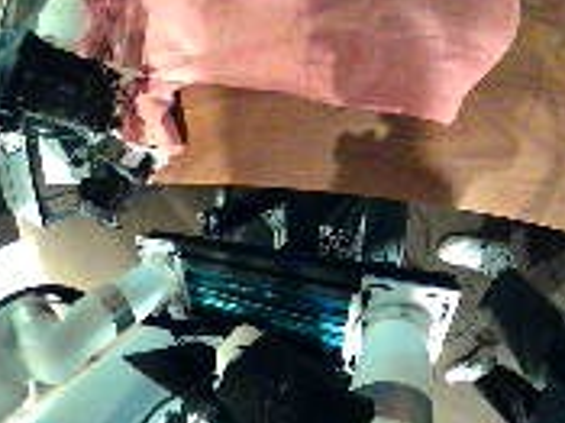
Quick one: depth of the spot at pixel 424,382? ~19.4 cm
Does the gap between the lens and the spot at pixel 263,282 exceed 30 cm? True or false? true
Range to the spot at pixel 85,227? ~214.2 cm
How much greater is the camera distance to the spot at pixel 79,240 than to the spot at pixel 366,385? ~212.9 cm
